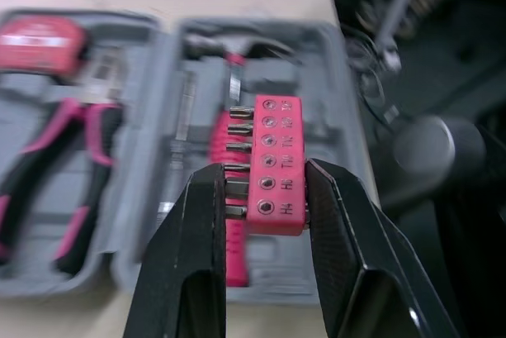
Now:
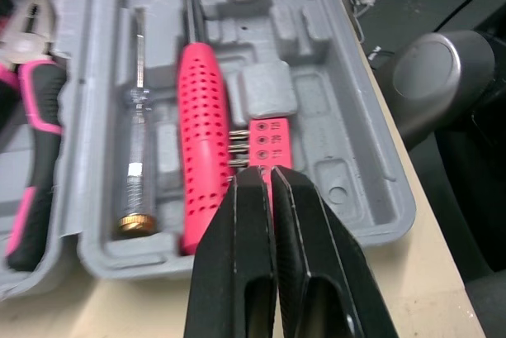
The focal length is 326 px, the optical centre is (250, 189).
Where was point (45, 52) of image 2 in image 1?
[111, 97]
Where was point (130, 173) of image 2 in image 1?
[160, 210]
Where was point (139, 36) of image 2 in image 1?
[185, 96]
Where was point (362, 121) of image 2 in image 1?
hidden
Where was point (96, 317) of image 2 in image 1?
[112, 322]
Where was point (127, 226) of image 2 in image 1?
hidden
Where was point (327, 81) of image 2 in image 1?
[334, 159]
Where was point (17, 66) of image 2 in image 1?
[86, 105]
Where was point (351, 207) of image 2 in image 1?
hidden
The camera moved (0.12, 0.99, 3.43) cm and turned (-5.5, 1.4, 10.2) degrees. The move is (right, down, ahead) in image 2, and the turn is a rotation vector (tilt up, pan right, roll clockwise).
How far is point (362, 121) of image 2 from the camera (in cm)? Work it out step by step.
Match in image 1: hidden, so can't triangulate
Depth ≈ 14.9 cm
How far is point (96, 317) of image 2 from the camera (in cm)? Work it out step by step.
Match in image 1: (112, 322)
Lens distortion: small
Corrected for the turn = (112, 322) rotated by (5.5, -1.4, -10.2) degrees = (130, 310)
Disparity in x = 130 - 96 = 34 px
Pixels from centre = 130 - 250 = -120 px
Depth = (focal length × move right - pixels from centre × move ahead) / disparity = (326 × 0.12 - (-120) × 3.43) / 34 = (39.12 - (-411.6)) / 34 = 450.72 / 34 = 13.3 cm
